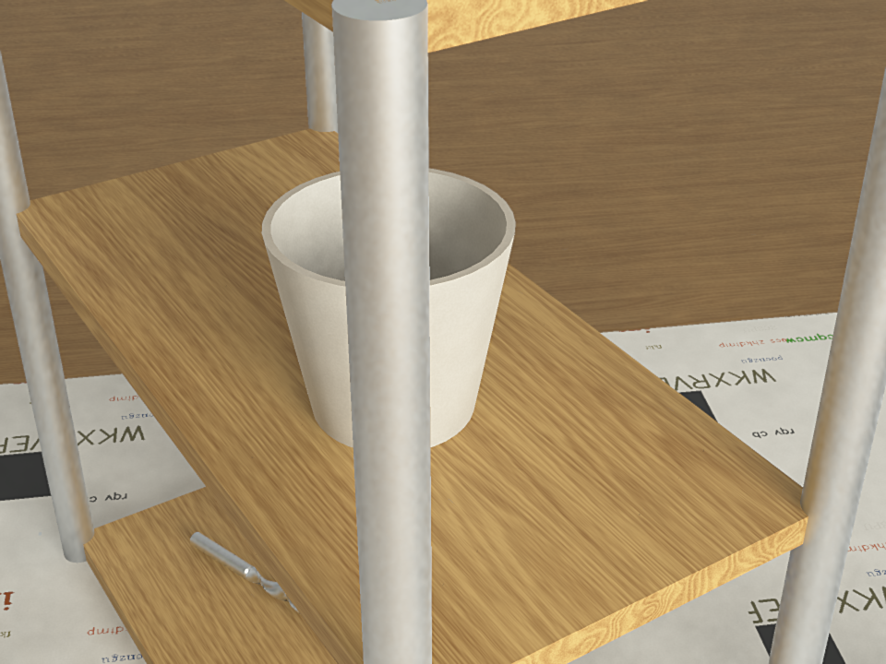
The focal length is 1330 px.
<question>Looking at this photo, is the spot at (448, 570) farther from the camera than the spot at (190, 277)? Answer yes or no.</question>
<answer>no</answer>
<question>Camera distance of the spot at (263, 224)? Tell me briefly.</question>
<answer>Depth: 17.8 inches.</answer>
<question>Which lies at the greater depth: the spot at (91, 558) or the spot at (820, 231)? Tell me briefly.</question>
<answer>The spot at (820, 231).</answer>
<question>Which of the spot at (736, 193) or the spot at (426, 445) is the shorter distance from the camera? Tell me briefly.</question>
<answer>Closer: the spot at (426, 445)</answer>
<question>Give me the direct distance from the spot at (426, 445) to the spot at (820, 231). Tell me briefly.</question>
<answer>It's about 95.3 inches.</answer>
